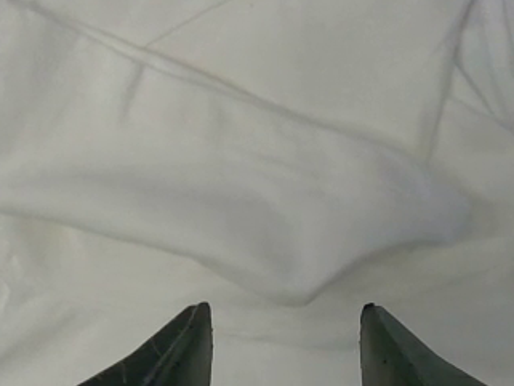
Tell me the along-axis distance from the gripper's tips to the white t-shirt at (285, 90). In centimetres, please. Answer: ~10.0 cm
